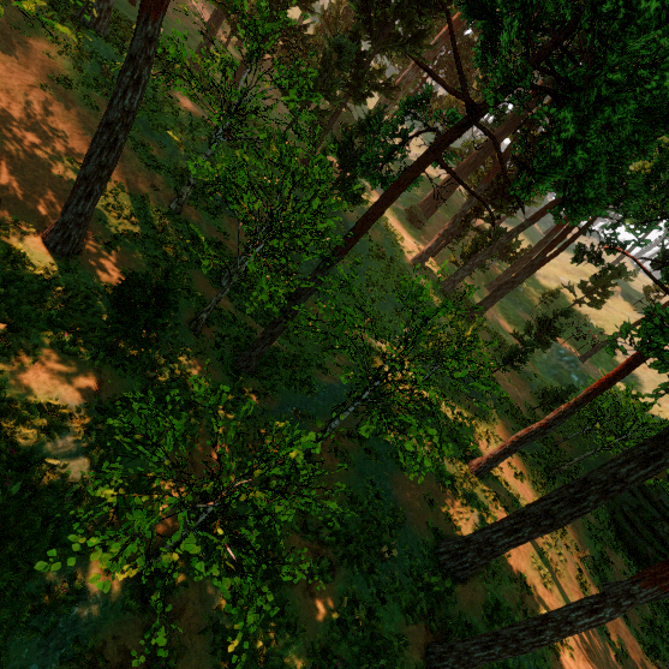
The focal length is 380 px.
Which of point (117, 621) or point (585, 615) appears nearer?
point (117, 621)

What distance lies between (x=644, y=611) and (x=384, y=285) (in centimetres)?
2341

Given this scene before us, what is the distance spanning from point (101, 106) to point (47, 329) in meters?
15.6

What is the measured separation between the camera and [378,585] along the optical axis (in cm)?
1107

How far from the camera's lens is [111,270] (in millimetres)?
13535

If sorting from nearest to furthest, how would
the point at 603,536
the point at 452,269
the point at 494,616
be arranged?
the point at 494,616
the point at 603,536
the point at 452,269

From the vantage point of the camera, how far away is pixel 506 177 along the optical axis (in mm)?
11386

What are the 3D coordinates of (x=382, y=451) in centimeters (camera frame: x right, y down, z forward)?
(199, 488, 1587)

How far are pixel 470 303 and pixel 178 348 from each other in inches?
1185

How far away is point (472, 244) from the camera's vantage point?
107 feet

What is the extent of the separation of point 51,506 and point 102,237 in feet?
33.6

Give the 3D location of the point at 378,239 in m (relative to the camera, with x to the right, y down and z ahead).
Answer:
(3.61, -7.67, 31.67)

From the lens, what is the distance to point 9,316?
984 cm

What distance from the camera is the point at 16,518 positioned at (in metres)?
7.19

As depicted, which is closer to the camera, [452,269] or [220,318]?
[220,318]

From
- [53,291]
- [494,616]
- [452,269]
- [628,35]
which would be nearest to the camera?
[628,35]

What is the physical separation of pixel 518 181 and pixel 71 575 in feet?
42.2

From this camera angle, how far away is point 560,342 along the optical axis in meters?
44.5

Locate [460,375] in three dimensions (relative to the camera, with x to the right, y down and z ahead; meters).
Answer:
(3.89, 1.29, 11.92)

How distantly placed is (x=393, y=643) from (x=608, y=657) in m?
11.4

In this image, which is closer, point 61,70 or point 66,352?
point 66,352

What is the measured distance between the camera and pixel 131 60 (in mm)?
9724

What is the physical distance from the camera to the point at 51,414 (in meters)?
8.84
